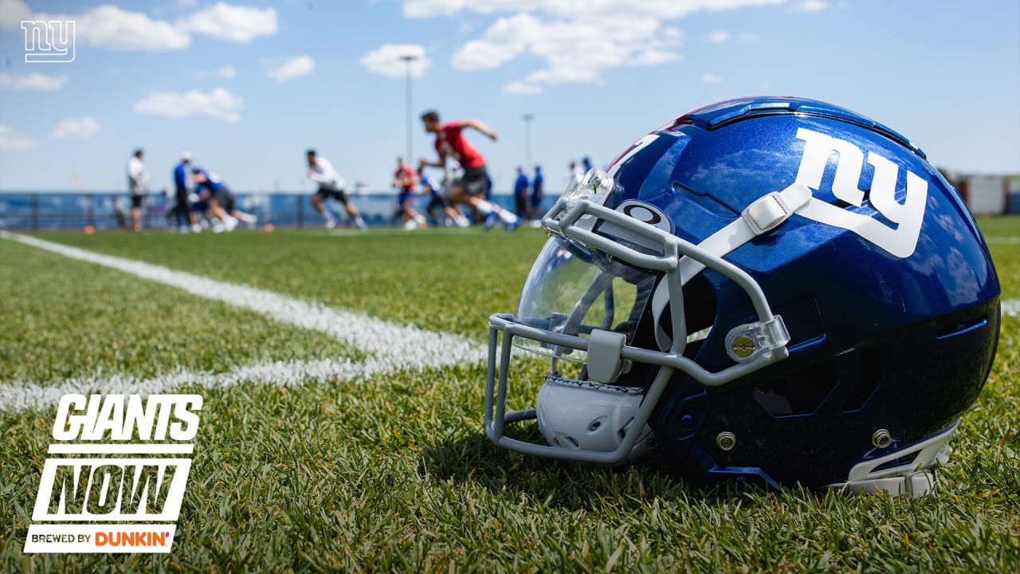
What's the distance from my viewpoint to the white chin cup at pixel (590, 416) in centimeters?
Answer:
70.6 centimetres
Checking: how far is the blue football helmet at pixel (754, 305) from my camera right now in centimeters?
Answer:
65.2 centimetres
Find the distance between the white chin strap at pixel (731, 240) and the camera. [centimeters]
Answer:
65.9 centimetres
